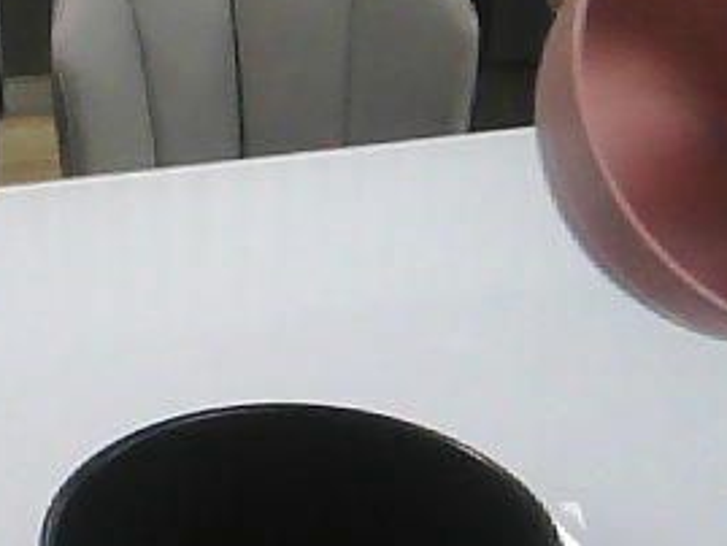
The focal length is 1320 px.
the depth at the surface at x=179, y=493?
502 mm

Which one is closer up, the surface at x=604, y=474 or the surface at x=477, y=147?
the surface at x=604, y=474

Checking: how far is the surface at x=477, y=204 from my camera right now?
964 mm

